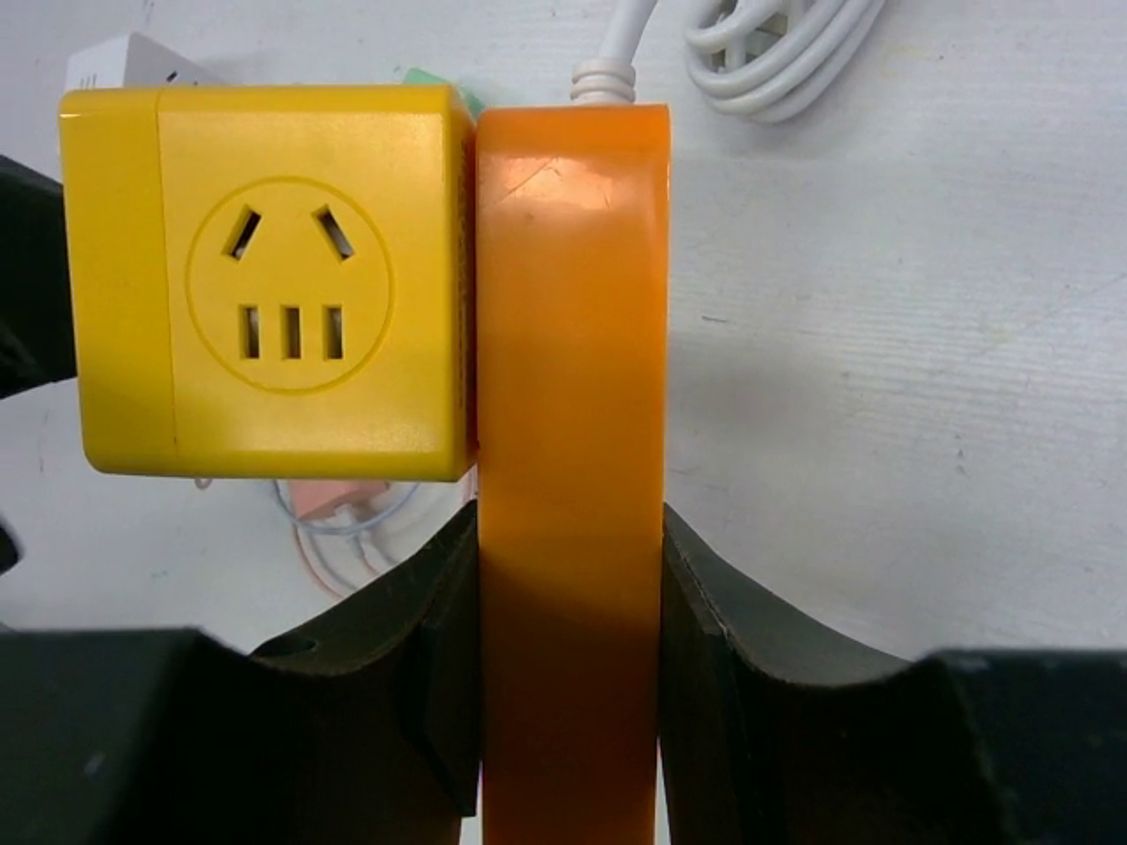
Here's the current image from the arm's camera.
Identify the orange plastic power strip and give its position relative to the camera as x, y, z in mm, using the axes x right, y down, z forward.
-1, -38, 103
